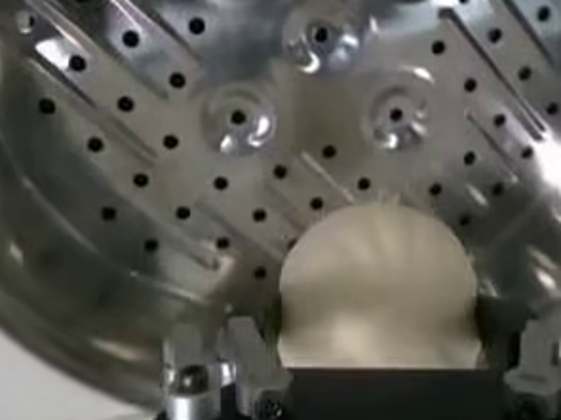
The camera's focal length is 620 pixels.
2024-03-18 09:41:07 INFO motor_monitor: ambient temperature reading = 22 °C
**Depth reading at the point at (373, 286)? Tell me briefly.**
About 22.7 centimeters from the camera.

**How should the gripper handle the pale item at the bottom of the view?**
Gently, with a light grip.

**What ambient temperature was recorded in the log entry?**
22 °C

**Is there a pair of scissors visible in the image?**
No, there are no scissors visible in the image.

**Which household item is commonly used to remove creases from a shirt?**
A clothes iron.

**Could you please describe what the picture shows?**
A robotic gripper is positioned at a smooth, pale, rounded object in front of a shiny metal surface dotted with small holes.

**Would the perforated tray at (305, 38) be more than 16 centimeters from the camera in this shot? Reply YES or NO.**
YES

